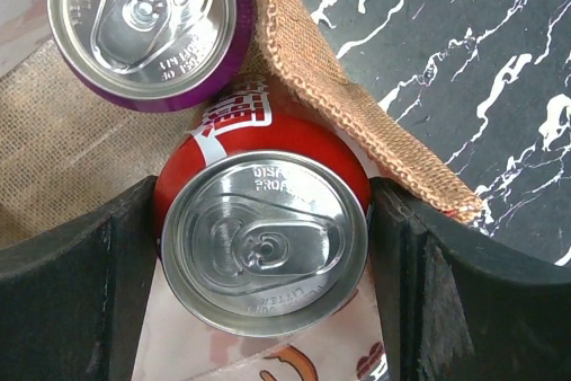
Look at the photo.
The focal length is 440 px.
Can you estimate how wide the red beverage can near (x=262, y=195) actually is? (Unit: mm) About 61 millimeters across.
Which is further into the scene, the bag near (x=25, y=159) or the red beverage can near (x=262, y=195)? That would be the bag.
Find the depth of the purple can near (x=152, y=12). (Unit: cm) About 11.9 centimeters.
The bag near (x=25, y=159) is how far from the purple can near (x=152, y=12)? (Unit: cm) About 16.3 centimeters.
